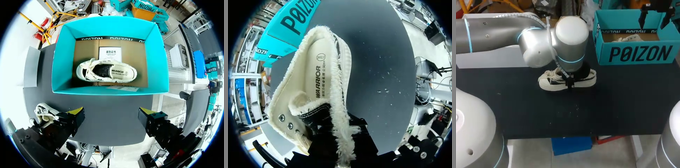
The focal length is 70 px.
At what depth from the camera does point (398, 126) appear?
0.470ft

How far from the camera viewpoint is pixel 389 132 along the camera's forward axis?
0.149 m

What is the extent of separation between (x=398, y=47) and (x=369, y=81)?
5.36 inches

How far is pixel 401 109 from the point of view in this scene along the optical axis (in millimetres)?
143

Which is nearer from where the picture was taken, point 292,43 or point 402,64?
point 402,64

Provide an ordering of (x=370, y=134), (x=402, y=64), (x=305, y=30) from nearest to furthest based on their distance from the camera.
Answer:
1. (x=402, y=64)
2. (x=370, y=134)
3. (x=305, y=30)

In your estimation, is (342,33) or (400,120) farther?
(342,33)

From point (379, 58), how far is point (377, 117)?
14.4 cm

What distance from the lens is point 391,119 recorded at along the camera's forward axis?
15.0cm

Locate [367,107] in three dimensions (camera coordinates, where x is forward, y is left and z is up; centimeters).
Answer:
(16.6, -6.0, -5.2)

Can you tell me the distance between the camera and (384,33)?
14.8cm

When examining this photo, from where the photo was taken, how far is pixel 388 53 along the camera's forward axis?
15.0 centimetres

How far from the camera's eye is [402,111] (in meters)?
0.142

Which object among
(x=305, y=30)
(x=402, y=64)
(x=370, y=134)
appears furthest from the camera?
(x=305, y=30)

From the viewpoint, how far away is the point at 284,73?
242 mm

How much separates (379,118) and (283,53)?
16.41 inches

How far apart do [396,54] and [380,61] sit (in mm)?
55

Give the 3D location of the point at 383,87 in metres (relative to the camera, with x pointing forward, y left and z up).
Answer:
(0.156, -0.097, -0.003)

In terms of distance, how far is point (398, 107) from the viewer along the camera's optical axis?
0.146 m

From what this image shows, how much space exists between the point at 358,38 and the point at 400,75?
5.77 inches

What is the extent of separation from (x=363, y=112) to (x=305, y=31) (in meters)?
0.353

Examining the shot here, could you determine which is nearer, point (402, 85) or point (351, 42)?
point (402, 85)

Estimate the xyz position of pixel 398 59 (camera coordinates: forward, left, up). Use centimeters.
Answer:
(14.3, -14.8, 6.8)
